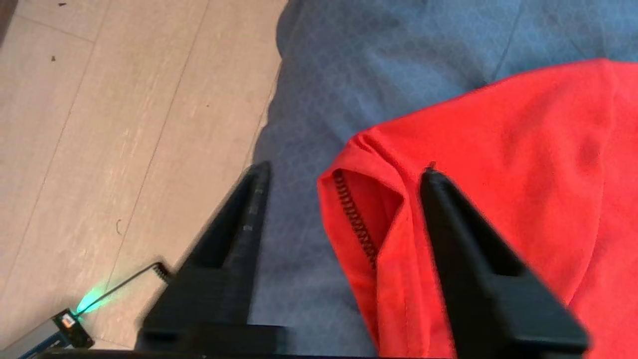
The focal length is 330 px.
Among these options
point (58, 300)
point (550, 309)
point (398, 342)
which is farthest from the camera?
point (58, 300)

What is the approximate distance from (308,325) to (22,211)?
905mm

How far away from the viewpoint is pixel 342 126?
0.186 metres

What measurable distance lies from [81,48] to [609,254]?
102.4 cm

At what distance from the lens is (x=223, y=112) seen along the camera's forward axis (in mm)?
798

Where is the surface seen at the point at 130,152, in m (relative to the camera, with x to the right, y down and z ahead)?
(-0.453, -0.075, 0.779)

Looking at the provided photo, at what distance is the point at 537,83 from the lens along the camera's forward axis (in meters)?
0.182

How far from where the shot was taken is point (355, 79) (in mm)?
185

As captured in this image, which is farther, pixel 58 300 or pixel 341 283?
pixel 58 300

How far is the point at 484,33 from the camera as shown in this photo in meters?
0.178

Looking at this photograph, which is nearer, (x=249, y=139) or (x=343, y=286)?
(x=343, y=286)

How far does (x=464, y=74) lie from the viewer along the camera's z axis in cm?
18.0

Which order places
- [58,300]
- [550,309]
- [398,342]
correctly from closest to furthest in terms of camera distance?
[550,309], [398,342], [58,300]

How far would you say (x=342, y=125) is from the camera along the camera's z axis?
0.611 ft

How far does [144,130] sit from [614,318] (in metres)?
0.865

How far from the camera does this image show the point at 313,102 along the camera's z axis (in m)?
0.191

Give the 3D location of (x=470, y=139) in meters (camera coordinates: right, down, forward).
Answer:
(0.084, -0.024, 0.180)

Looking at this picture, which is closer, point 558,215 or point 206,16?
point 558,215

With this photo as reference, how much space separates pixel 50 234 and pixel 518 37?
965mm

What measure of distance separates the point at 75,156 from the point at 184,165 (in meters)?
0.258

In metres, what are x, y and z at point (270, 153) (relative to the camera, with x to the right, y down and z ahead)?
(-0.029, -0.018, 0.196)

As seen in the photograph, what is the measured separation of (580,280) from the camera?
18.2 cm
